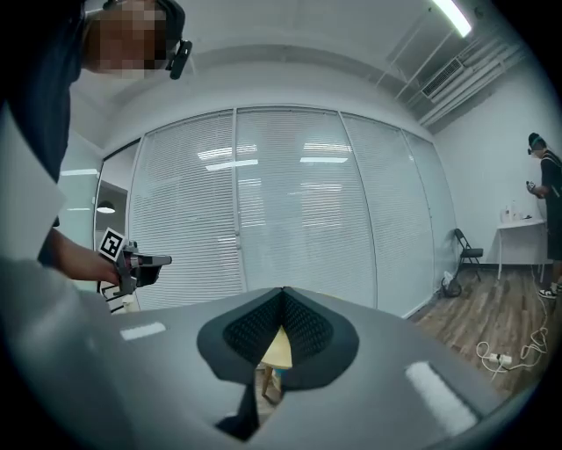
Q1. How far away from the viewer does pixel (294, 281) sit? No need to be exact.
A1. Around 37 in.

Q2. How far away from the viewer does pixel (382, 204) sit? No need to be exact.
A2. Around 42 in.

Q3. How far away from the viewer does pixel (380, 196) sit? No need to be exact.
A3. Around 42 in.

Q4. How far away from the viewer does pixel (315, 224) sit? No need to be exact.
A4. Around 39 in.

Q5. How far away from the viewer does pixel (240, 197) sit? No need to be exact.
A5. Around 38 in.

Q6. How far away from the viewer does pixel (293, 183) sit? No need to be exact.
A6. Around 40 in.

